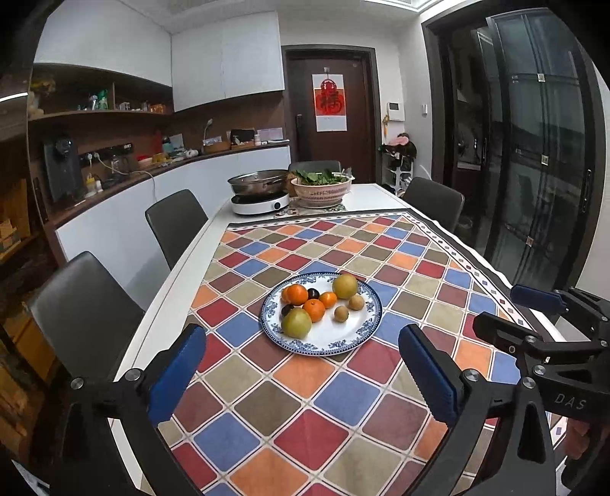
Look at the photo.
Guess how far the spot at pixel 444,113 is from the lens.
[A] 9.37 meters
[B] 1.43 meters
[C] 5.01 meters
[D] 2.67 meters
[B] 1.43 meters
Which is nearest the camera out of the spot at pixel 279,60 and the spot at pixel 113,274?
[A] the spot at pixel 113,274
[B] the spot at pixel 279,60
[A] the spot at pixel 113,274
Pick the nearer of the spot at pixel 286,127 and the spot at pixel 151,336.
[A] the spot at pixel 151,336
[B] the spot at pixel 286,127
[A] the spot at pixel 151,336
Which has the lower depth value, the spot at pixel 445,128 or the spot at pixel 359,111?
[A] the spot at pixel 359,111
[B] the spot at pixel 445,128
[B] the spot at pixel 445,128
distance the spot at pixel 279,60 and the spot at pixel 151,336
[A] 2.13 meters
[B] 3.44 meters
[A] 2.13 meters
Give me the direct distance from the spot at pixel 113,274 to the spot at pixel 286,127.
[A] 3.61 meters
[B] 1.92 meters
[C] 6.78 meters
[B] 1.92 meters
